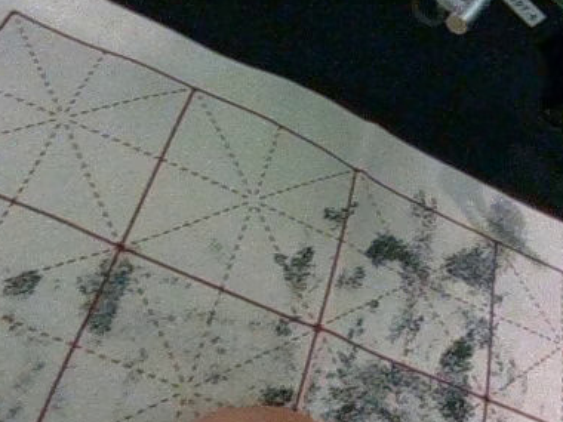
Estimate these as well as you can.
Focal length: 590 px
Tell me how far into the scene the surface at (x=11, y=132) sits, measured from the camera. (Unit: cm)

26.9 cm.

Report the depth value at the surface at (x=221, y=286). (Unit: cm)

26.8 cm.

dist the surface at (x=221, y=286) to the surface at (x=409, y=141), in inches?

6.3 in.

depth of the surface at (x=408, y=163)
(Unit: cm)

35.2 cm.

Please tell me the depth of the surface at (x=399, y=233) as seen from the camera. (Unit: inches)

12.8 in.

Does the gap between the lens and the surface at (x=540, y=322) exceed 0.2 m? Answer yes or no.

Yes.

